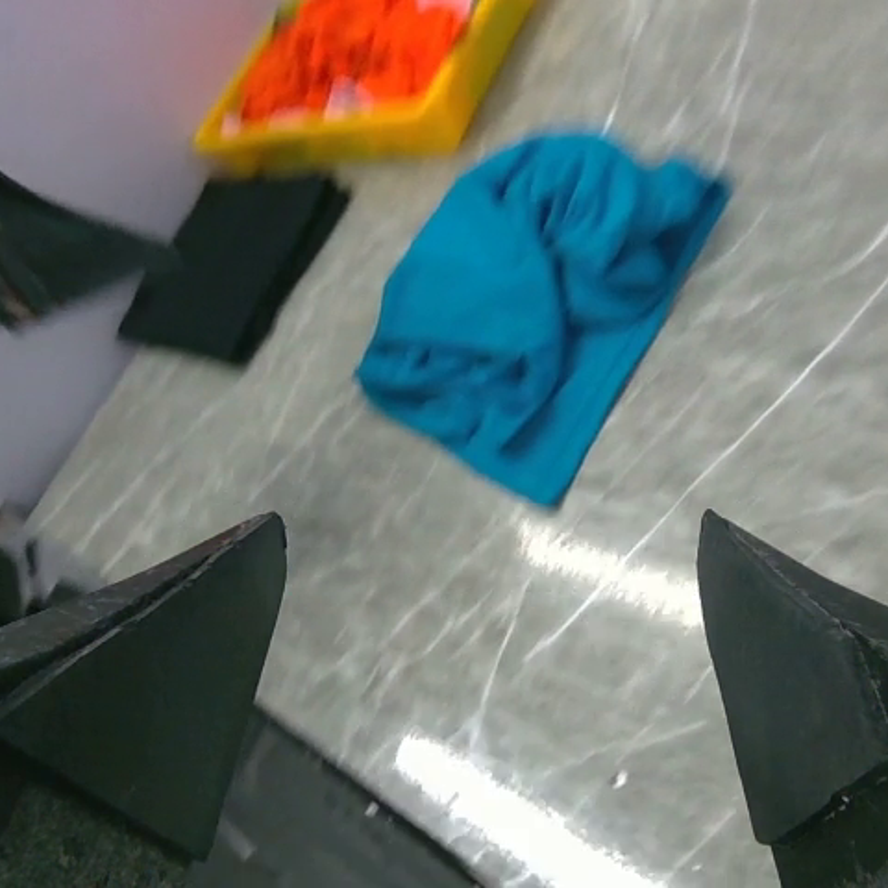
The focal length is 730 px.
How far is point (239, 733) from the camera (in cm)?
12.5
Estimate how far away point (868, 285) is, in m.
0.42
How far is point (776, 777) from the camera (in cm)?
10.3
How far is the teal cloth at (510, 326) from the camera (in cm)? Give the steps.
True size ≈ 23.5 cm
Endpoints: (443, 445), (615, 145)
Size in the image = √((615 - 443)² + (445 - 145)²) = 346 px
Distance = focal length × true size / size in the image = 730 × 23.5 / 346 = 49.6 cm
